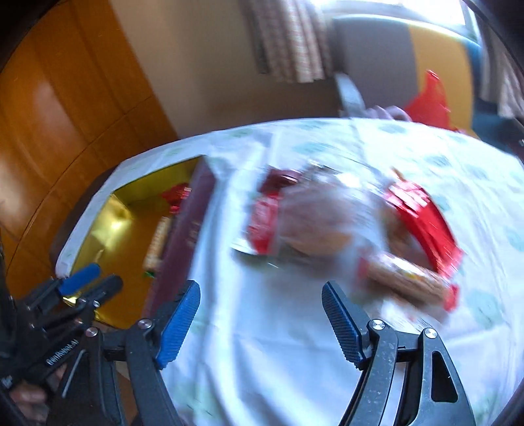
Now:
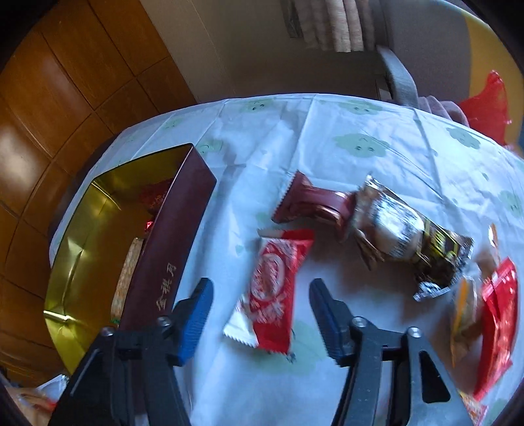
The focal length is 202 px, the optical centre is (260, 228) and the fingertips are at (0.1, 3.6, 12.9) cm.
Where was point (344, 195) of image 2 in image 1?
[299, 172]
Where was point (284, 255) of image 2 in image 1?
[268, 204]
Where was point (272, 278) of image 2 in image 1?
[263, 216]
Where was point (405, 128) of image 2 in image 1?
[342, 132]
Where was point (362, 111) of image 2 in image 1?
[311, 127]
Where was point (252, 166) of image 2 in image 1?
[241, 169]
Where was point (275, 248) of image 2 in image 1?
[263, 202]
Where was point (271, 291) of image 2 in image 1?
[263, 223]
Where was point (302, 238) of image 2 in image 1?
[277, 197]
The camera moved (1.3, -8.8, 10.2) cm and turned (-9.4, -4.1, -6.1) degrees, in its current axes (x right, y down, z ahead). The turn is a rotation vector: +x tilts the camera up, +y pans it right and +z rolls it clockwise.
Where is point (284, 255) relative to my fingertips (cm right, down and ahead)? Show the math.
Match in image 1: (268, 204)
Lens distortion: small
With the camera's turn undone = (268, 204) rotated by (9.4, 4.1, 6.1) degrees = (287, 171)
Disparity in y = 171 - 255 = -84 px
Pixels from centre = 171 - 228 = -57 px
Depth = (focal length * move down - pixels from centre * move ahead) / disparity = (202 * (-8.8) - (-57) * 10.2) / (-84) = (-1777.6 - (-581.4)) / (-84) = -1196.2 / (-84) = 14.2 cm
Right of the camera = (x - centre x) * depth / focal length = (284 - 260) * 14.2 / 202 = 1.7 cm
Down from the camera = (y - centre y) * depth / focal length = (255 - 228) * 14.2 / 202 = 1.9 cm
From the fingertips = (right, down, depth) - fingertips = (1.7, 1.9, 14.2) - (0.1, 3.6, 12.9) = (1.6, -1.7, 1.3) cm
Is that point where the fingertips would close? no
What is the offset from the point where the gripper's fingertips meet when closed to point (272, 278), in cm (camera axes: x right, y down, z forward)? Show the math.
Match in image 1: (263, 216)
Lens distortion: small
With the camera's turn undone = (263, 216) rotated by (9.4, 4.1, 6.1) degrees = (281, 183)
Disparity in y = 183 - 278 = -95 px
Pixels from centre = 183 - 228 = -45 px
Depth = (focal length * move down - pixels from centre * move ahead) / disparity = (202 * (-8.8) - (-45) * 10.2) / (-95) = (-1777.6 - (-459)) / (-95) = -1318.6 / (-95) = 13.9 cm
Right of the camera = (x - centre x) * depth / focal length = (272 - 260) * 13.9 / 202 = 0.8 cm
Down from the camera = (y - centre y) * depth / focal length = (278 - 228) * 13.9 / 202 = 3.4 cm
From the fingertips = (right, down, depth) - fingertips = (0.8, 3.4, 13.9) - (0.1, 3.6, 12.9) = (0.7, -0.2, 1.0) cm
Is that point where the fingertips would close? maybe
